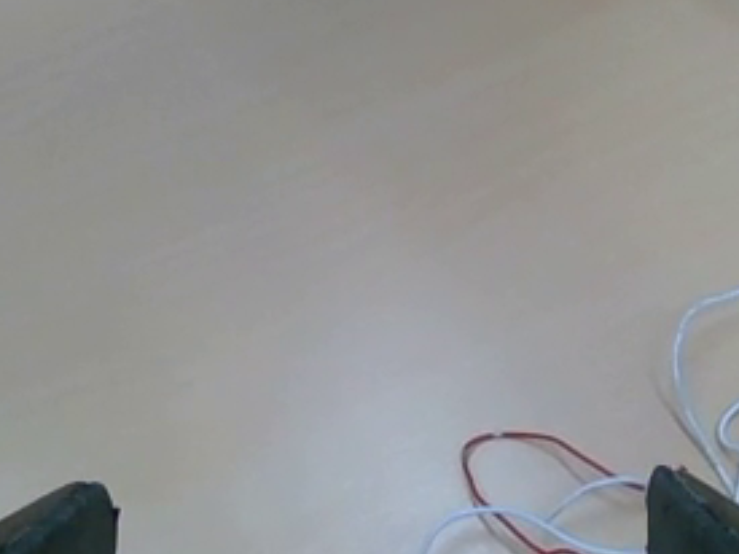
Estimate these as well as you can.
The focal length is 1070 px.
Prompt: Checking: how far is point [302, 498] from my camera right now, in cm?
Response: About 31.4 centimeters.

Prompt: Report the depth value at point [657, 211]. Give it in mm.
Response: About 359 millimeters.

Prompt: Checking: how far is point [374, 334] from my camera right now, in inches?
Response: About 13.5 inches.

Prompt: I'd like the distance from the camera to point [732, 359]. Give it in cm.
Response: About 32.4 centimeters.

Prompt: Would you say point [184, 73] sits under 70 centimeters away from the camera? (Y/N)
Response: Y.

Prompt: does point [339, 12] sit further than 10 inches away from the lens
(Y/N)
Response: Y.

